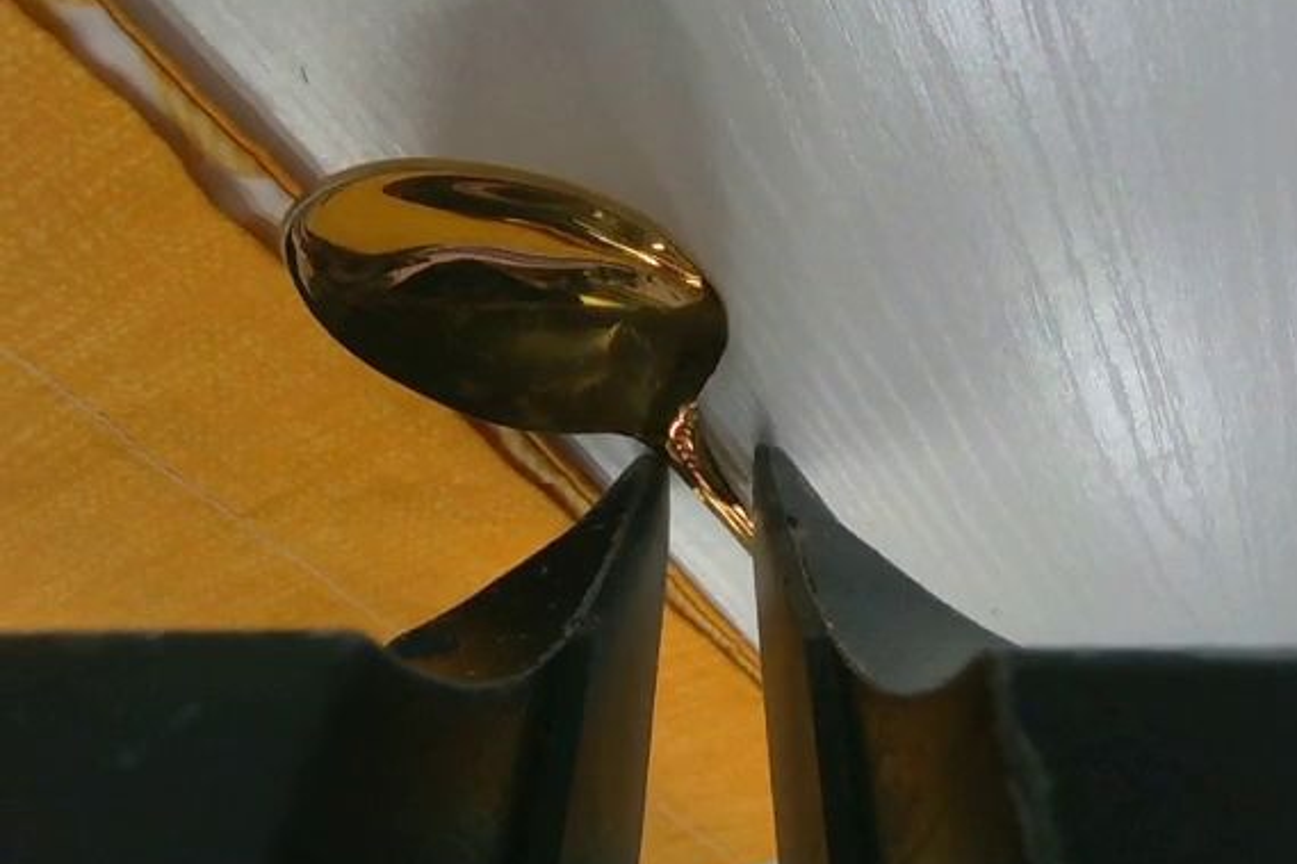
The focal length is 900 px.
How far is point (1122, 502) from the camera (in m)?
0.161
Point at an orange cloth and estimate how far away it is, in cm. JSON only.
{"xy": [210, 468], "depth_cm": 13.8}
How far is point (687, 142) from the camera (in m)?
0.112
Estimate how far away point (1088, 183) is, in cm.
11.9
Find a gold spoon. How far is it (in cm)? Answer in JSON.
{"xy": [509, 292], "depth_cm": 10.7}
